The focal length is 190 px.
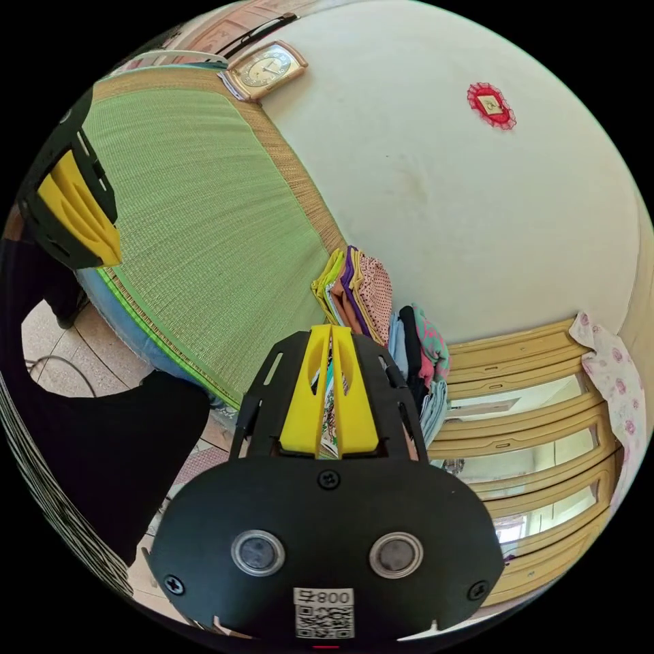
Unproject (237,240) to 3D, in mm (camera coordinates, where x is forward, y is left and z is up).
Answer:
(453, 253, 248)

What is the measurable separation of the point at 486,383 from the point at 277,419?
1510 millimetres

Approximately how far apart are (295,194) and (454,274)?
98.9 centimetres

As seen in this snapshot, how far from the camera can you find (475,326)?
1.203m

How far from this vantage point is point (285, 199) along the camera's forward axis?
2.128ft

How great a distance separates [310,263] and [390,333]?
0.577 metres

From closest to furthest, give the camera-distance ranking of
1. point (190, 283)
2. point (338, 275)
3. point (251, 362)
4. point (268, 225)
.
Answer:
point (190, 283)
point (251, 362)
point (268, 225)
point (338, 275)

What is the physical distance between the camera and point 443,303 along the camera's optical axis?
1.161m

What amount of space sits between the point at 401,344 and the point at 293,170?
3.395 ft

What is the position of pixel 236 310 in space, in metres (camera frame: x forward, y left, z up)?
(0.432, 0.229, 0.052)

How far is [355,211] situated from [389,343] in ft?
2.417

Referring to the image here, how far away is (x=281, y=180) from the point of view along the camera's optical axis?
25.03 inches

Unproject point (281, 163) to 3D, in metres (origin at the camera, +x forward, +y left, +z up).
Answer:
(0.641, 0.216, 0.748)

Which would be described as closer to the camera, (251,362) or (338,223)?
(251,362)

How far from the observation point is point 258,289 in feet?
1.649

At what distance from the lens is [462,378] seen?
1158 millimetres

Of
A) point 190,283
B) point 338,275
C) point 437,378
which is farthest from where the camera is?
point 437,378

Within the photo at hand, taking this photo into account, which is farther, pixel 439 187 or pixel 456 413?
pixel 456 413

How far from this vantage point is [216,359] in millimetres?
368

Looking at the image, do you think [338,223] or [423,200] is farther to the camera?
[338,223]

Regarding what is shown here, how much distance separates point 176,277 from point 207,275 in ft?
0.249

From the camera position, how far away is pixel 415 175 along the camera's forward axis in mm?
674

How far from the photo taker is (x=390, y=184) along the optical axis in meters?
0.752
